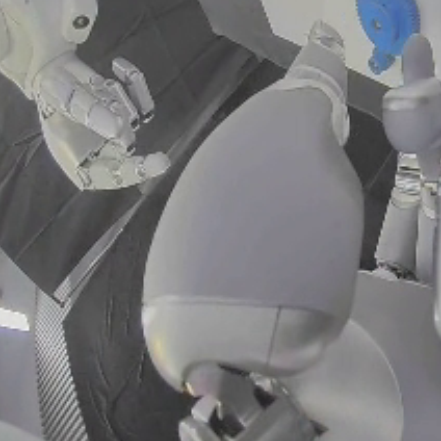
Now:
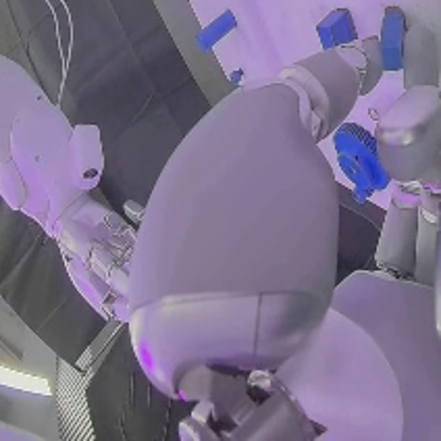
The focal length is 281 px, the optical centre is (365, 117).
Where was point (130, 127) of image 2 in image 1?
[119, 45]
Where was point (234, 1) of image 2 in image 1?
out of view
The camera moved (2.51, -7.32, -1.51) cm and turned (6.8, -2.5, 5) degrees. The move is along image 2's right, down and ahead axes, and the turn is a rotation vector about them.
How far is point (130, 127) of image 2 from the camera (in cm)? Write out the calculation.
Match in image 1: (119, 45)
Lens distortion: too large to triangulate
Estimated depth ≈ 93.4 cm
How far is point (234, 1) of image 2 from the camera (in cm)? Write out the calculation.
Match in image 1: out of view, so can't triangulate
Estimated depth ≈ 23.1 cm
